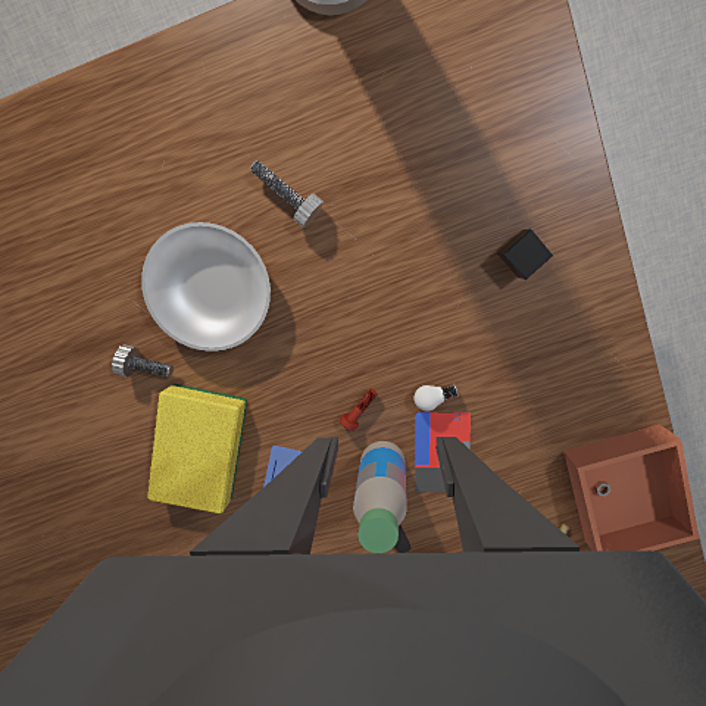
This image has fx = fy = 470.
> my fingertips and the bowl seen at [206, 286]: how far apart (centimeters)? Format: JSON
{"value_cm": 32.3}
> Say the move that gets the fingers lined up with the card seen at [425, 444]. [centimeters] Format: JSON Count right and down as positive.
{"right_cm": 3.8, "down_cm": 12.7}
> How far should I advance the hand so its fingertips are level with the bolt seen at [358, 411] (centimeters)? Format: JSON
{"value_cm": 26.2}
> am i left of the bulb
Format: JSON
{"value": true}
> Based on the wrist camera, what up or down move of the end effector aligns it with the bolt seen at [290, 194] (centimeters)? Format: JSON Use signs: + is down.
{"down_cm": -10.8}
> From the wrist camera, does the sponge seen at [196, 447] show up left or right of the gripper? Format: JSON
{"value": "left"}
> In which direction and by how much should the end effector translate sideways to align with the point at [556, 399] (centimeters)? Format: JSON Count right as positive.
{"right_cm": 16.5}
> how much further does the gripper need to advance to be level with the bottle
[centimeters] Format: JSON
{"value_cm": 17.8}
